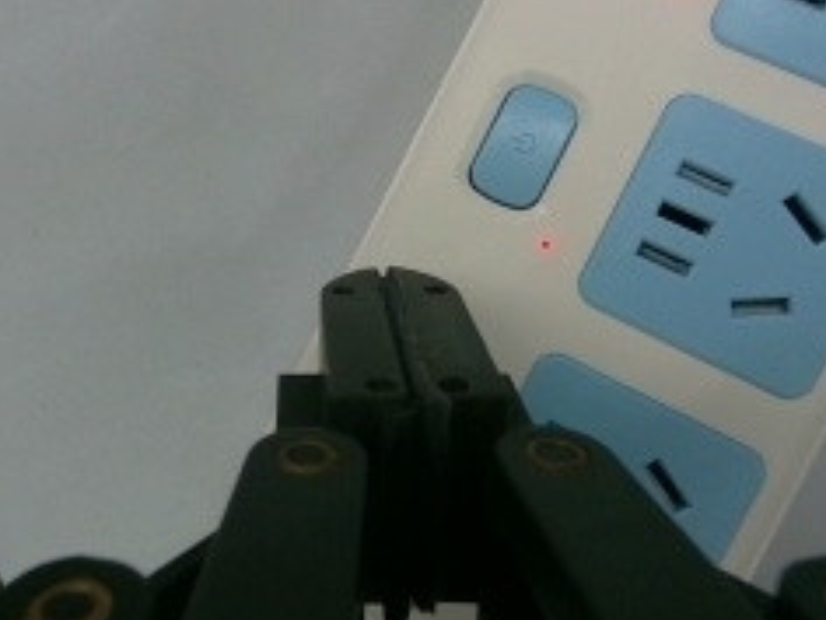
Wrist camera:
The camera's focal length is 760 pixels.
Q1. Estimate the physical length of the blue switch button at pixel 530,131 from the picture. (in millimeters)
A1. 18 millimeters

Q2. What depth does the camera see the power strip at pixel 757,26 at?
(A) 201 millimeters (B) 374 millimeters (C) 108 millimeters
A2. C

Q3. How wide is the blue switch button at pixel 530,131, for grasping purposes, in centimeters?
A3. 1.1 centimeters

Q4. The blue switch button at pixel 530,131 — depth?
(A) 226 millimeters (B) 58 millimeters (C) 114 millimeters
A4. C

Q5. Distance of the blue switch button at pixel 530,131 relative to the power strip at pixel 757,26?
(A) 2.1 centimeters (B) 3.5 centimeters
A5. B

